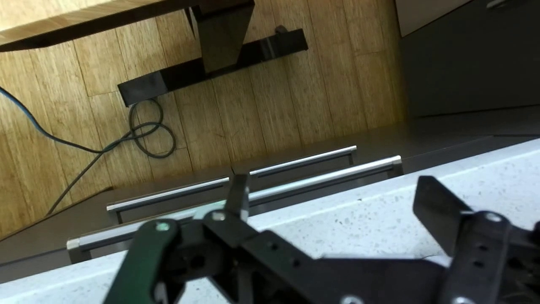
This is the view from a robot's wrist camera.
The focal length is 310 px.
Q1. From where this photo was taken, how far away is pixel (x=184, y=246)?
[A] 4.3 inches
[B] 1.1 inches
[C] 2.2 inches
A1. A

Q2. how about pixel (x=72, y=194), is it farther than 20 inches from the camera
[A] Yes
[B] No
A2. A

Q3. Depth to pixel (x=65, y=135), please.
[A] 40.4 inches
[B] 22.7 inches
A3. A

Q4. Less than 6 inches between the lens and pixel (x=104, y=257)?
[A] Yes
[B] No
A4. B

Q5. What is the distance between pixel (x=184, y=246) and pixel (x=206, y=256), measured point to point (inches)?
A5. 0.4 inches

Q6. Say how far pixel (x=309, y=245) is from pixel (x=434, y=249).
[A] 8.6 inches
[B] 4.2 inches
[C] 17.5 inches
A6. B

